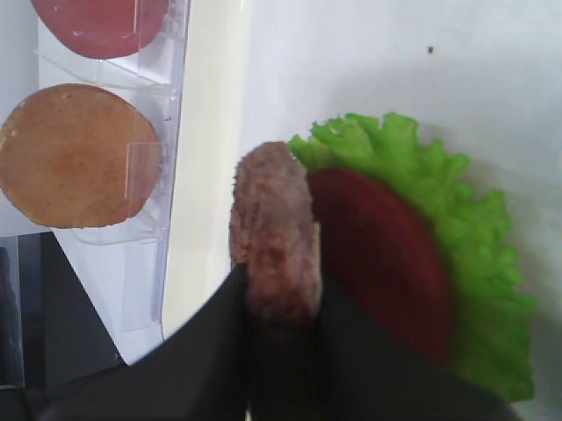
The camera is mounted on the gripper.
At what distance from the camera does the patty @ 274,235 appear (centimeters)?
Close to 8.7 centimeters.
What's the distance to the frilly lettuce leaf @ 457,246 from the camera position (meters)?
Looks like 0.114 meters.
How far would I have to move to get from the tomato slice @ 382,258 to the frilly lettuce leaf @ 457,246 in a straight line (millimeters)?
approx 21 millimeters
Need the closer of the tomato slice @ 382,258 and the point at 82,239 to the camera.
The tomato slice @ 382,258.
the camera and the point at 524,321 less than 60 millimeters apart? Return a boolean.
False
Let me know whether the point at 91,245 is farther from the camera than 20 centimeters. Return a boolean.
True
